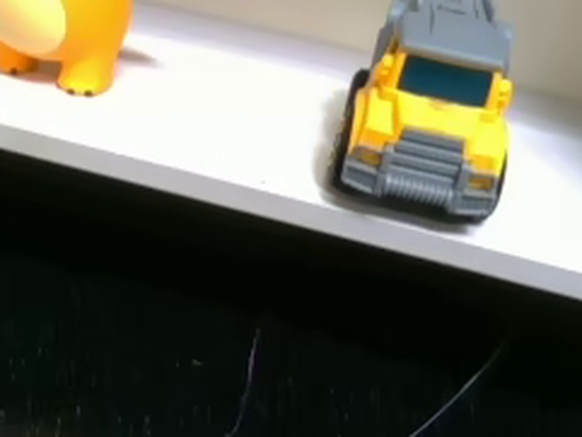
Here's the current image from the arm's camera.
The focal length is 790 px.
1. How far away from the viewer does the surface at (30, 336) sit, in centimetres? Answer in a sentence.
I'd say 33.9 centimetres.
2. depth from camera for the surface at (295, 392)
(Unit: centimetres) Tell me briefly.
Roughly 34.3 centimetres.
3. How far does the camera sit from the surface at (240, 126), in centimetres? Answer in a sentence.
I'd say 34.8 centimetres.
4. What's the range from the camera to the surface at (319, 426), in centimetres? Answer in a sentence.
It's 32.8 centimetres away.
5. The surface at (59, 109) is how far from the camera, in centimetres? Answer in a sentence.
It's 33.0 centimetres away.
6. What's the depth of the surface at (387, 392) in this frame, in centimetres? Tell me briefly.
35.5 centimetres or so.
